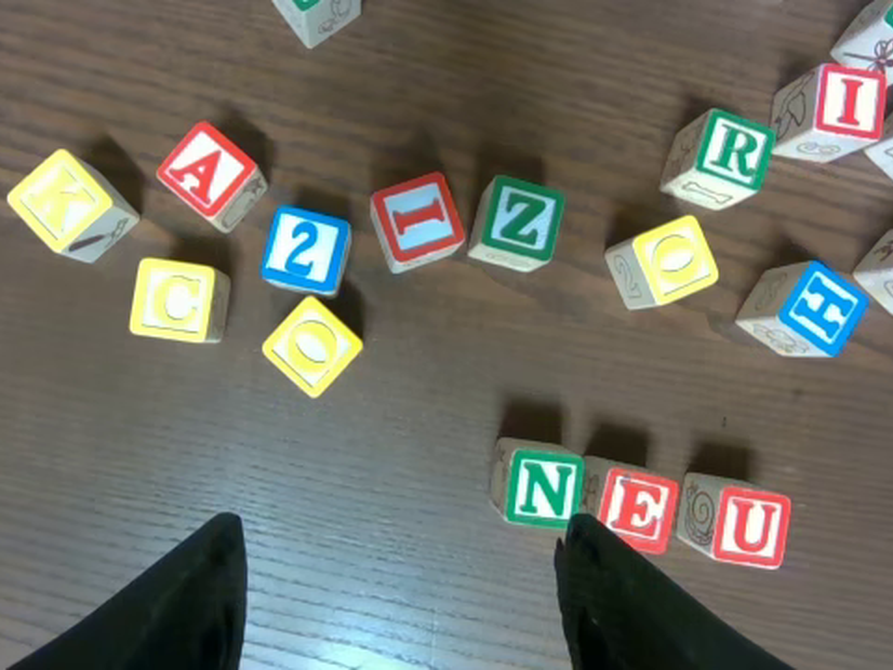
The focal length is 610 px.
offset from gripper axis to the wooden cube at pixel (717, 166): right: 5.2 inches and up: 1.0 inches
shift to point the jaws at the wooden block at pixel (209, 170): left: 2.9 inches and up: 1.0 inches
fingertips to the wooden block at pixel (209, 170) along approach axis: 6.7 inches
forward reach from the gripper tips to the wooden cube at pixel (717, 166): 7.2 inches
